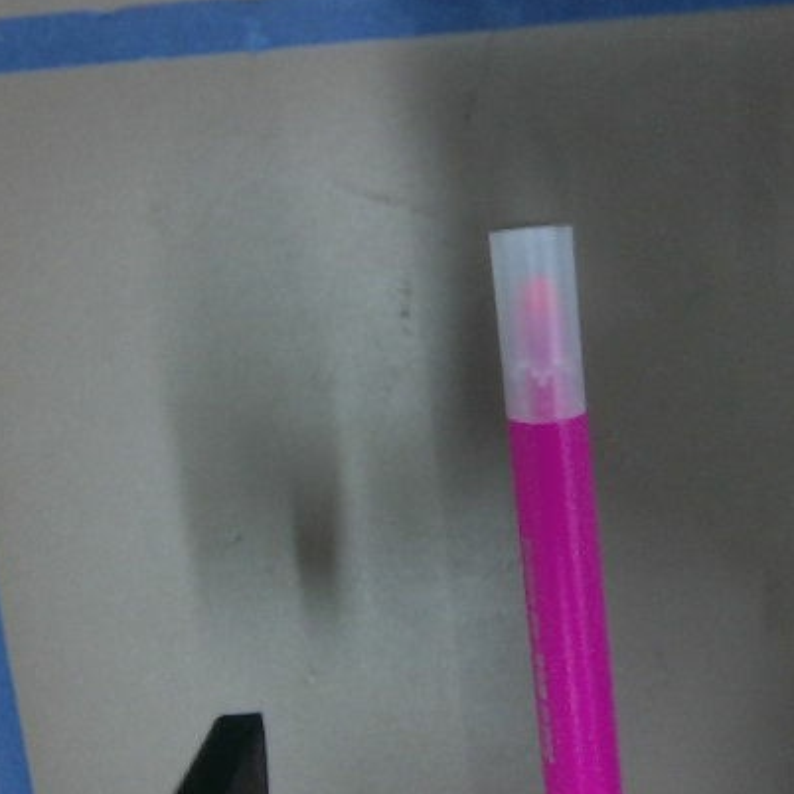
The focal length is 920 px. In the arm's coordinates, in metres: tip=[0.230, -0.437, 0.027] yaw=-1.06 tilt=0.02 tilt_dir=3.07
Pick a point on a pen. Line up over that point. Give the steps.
Pen: pixel (534, 271)
Where the gripper would land: (531, 677)
Offset right in the picture: about 0.002 m
Offset up in the picture: about 0.081 m
Picture right, in the arm's axes = (cos(yaw), sin(yaw)) = (cos(-1.06), sin(-1.06)) = (0.489, -0.872)
Picture up, in the arm's axes = (-sin(yaw), cos(yaw)) = (0.872, 0.489)
Move = offset right * picture right + offset up * picture up = 0.002 * (0.489, -0.872) + 0.081 * (0.872, 0.489) = (0.072, 0.038) m
Goal = tip + move = (0.230, -0.437) + (0.072, 0.038) = (0.302, -0.399) m
Length of the move = sqrt(0.072^2 + 0.038^2) = 0.081 m
Lined up before moving (within 0.02 m)? 0.081 >= 0.02, so no
